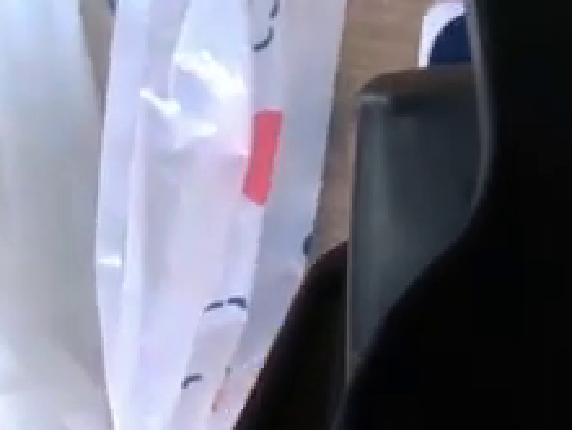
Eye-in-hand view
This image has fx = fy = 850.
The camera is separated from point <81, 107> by 13.8 inches.
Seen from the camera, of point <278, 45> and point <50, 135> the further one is point <50, 135>.
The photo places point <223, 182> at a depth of 9.5 inches.
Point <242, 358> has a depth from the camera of 10.6 inches.
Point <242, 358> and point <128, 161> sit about 2.8 inches from each other.
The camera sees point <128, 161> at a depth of 9.3 inches.
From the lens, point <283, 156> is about 10.2 inches away.
